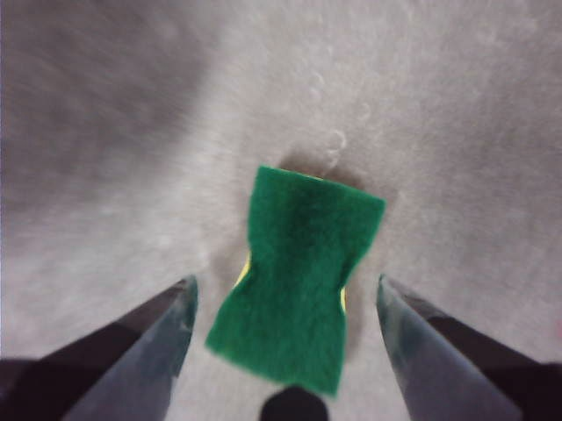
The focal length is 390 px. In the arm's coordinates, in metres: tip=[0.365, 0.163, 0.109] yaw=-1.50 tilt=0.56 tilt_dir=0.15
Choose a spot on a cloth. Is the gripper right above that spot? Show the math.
Cloth: at (299, 281)
Where the gripper would land: (292, 285)
Gap right in the image ≈ 0.003 m
Gap up in the image ≈ 0.003 m
Image right, in the arm's axes = (cos(yaw), sin(yaw)) = (cos(-1.50), sin(-1.50)) = (0.071, -0.997)
Image up, in the arm's axes = (-sin(yaw), cos(yaw)) = (0.997, 0.071)
Move = gap right × image right + gap up × image up = 0.003 × (0.071, -0.997) + 0.003 × (0.997, 0.071) = (0.003, -0.003) m
Target = tip + move = (0.365, 0.163) + (0.003, -0.003) = (0.368, 0.160) m
Length of the move = √(0.003² + (-0.003)²) = 0.004 m
Lined up (within 0.02 m)? 0.004 < 0.02, so yes
